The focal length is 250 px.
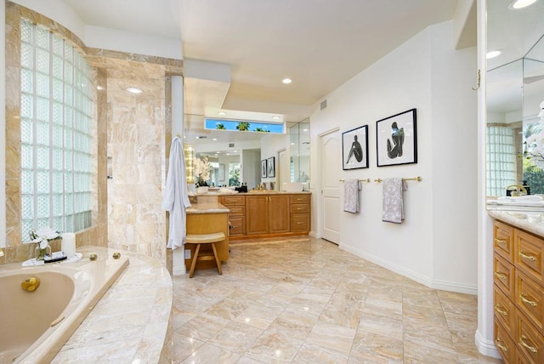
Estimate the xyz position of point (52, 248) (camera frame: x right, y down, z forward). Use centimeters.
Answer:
(-168, 51, 195)

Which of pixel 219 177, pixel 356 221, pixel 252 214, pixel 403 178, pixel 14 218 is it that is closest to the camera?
pixel 14 218

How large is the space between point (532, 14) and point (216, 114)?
4624 millimetres

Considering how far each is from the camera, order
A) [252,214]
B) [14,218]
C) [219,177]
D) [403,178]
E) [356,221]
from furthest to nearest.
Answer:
1. [219,177]
2. [252,214]
3. [356,221]
4. [403,178]
5. [14,218]

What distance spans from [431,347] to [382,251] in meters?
1.61

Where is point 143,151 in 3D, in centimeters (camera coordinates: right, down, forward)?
(-158, -37, 313)

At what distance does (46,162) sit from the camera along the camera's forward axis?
1.94 meters

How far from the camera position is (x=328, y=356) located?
1548 mm

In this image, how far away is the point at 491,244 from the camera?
61.9 inches

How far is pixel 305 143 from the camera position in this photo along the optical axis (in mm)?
5531

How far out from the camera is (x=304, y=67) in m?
3.47

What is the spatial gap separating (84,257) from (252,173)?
5.33 metres

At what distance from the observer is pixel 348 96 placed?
3883 millimetres

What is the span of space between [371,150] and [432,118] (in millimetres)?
940

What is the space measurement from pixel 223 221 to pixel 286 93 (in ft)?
8.39

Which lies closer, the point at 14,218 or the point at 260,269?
the point at 14,218

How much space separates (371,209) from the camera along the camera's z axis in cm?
339

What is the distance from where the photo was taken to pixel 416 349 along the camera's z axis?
1607 millimetres

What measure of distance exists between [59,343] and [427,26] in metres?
3.53

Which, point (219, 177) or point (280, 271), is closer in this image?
point (280, 271)

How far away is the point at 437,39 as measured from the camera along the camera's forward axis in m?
2.52

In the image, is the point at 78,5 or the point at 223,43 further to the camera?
the point at 223,43

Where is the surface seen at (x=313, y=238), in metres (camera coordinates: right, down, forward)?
(0.81, 1.11, 5.00)
